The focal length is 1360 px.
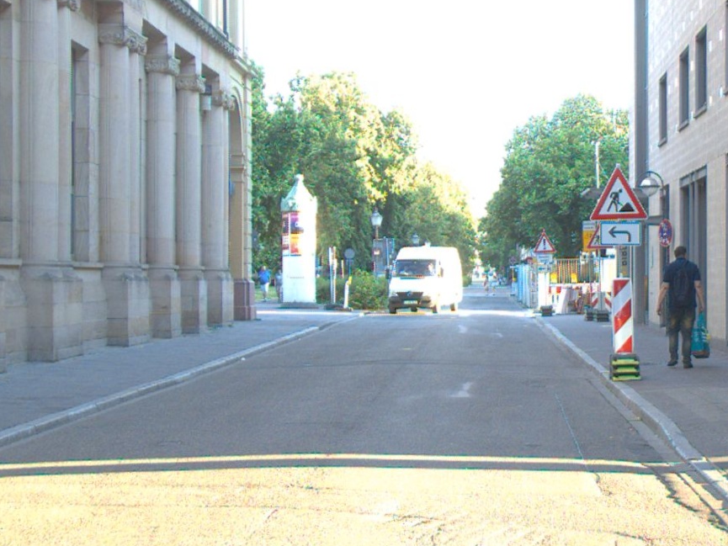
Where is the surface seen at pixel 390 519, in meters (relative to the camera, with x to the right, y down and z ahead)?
(0.18, 1.52, 8.80)

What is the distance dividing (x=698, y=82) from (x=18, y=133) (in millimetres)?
13424

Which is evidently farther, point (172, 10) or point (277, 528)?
point (172, 10)

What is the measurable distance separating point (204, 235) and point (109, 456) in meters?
24.0

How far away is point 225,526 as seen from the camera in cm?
867

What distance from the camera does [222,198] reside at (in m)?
36.2

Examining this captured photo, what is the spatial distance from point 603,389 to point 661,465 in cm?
766

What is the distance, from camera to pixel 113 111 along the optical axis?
26966mm

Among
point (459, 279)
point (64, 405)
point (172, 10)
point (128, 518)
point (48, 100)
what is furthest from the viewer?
point (459, 279)

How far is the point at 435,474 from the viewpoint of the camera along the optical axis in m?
10.6

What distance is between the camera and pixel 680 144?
29968 mm

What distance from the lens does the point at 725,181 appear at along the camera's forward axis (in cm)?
2409

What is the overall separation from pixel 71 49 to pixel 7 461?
1231cm

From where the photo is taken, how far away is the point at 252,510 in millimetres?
9151

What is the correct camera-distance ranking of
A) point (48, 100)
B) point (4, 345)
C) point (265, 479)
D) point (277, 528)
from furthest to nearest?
point (48, 100) → point (4, 345) → point (265, 479) → point (277, 528)

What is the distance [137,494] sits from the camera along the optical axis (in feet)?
33.5

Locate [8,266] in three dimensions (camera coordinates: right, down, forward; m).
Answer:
(-5.40, -0.10, 21.64)

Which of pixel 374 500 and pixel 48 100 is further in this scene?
pixel 48 100

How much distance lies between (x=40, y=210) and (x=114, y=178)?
461 centimetres

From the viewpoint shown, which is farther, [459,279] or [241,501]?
[459,279]

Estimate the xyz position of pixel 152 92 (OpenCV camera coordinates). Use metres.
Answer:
(-4.57, -3.77, 30.50)

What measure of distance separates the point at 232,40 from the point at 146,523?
105 ft

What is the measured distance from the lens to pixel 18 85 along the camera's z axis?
73.3 feet
